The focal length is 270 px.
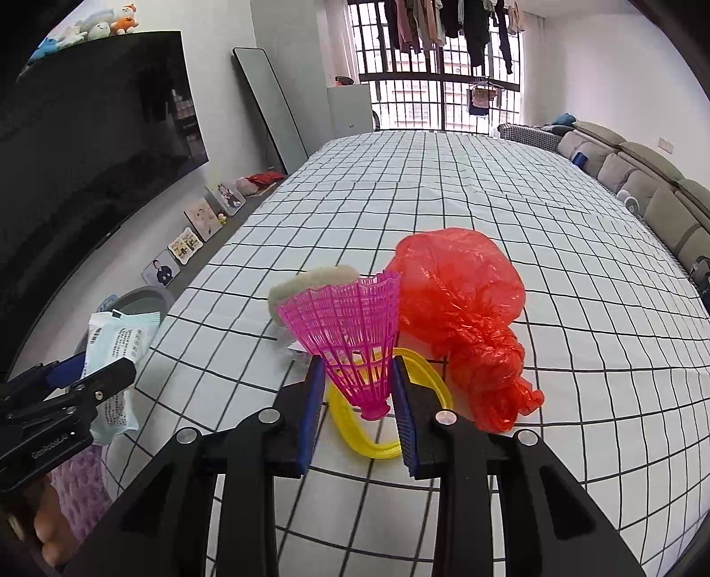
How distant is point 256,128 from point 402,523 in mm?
2228

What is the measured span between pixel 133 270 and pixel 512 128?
3.21 metres

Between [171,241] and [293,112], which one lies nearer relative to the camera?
[171,241]

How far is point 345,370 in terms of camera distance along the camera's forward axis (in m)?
0.11

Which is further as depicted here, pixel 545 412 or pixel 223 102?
pixel 223 102

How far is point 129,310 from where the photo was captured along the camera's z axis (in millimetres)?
359

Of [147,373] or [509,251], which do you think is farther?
[509,251]

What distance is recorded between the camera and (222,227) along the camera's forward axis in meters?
1.23

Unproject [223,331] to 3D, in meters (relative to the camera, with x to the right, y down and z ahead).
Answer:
(-0.125, 0.028, 0.235)

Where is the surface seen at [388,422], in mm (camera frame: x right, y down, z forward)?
(21, 78, 163)

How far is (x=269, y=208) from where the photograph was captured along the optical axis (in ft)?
1.40

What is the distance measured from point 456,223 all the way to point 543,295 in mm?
152

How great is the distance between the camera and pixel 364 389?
11.1cm

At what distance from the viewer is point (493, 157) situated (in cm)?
58.1

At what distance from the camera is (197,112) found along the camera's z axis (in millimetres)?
1023

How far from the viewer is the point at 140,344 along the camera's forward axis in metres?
0.15

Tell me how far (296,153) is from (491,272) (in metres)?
2.11

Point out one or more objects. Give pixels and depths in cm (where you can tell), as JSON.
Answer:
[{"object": "yellow plastic ring", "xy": [425, 369]}, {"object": "pink plastic shuttlecock", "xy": [351, 337], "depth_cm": 10.7}, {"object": "red plastic bag", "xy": [466, 302], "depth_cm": 15.6}]
